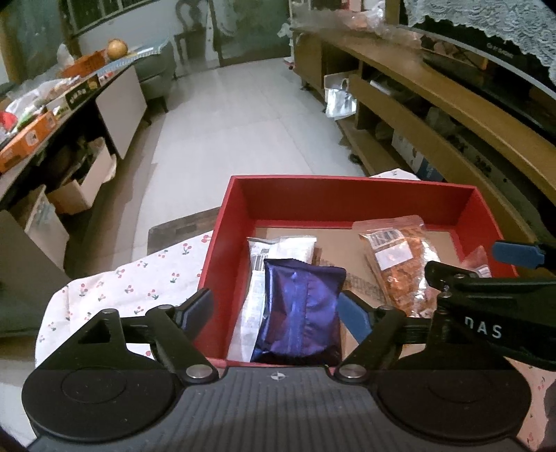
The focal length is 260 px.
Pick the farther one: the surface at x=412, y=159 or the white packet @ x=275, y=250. the surface at x=412, y=159
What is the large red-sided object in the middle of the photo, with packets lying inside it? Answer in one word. Box
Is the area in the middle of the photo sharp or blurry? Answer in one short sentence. The middle of the photo is fairly sharp.
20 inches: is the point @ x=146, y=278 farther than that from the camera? no
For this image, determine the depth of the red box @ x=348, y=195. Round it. roughly 10 inches
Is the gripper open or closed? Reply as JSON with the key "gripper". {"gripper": "open"}
